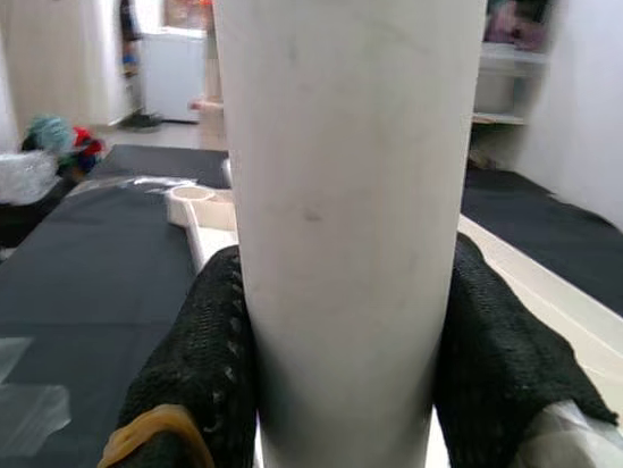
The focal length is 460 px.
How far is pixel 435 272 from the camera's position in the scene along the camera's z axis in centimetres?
6.3

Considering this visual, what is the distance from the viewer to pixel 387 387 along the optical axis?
0.067 metres

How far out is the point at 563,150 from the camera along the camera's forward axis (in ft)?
2.898

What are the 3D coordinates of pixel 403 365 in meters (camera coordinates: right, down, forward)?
(0.013, 0.019, 0.066)

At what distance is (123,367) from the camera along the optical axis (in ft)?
1.086

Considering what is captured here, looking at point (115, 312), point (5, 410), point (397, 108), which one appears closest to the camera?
point (397, 108)

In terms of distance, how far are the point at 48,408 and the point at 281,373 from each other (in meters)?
0.289

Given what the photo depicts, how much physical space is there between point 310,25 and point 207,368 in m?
0.043

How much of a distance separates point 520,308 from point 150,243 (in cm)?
48.0

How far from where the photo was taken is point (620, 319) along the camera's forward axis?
399mm

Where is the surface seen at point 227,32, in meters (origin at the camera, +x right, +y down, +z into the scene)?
(-0.011, -0.025, 0.057)

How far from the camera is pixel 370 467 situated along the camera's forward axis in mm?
75

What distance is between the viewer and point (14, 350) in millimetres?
329

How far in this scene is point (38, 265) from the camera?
436mm

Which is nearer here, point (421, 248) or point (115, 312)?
point (421, 248)

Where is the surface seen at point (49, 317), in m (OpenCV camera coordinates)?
(-0.216, 0.069, 0.369)

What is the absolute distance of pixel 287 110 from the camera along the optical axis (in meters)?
0.055

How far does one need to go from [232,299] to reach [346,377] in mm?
21

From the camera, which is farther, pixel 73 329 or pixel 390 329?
pixel 73 329

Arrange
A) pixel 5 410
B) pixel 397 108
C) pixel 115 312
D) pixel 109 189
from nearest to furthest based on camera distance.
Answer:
1. pixel 397 108
2. pixel 5 410
3. pixel 115 312
4. pixel 109 189

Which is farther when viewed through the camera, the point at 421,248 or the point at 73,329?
the point at 73,329

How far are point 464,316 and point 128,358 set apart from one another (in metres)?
0.327
